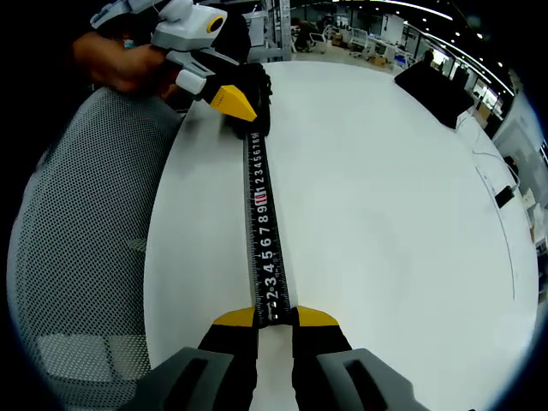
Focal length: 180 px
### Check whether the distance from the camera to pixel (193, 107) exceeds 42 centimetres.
No.

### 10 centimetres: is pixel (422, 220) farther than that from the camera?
Yes.

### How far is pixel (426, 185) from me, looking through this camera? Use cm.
17.1

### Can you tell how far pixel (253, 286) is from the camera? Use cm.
13.7

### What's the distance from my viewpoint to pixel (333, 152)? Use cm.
19.4

